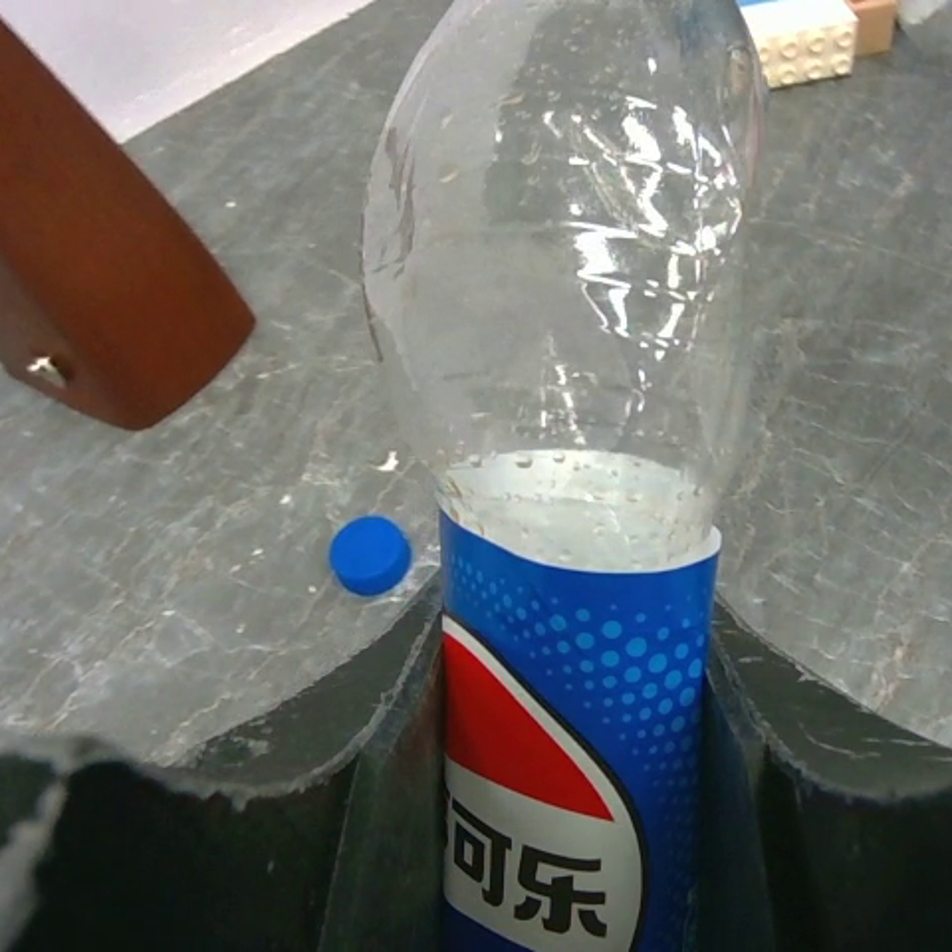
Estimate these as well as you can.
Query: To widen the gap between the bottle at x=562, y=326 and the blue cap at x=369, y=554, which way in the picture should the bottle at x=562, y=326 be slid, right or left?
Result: right
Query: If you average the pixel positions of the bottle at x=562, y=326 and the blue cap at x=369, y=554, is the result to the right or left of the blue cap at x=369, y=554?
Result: right
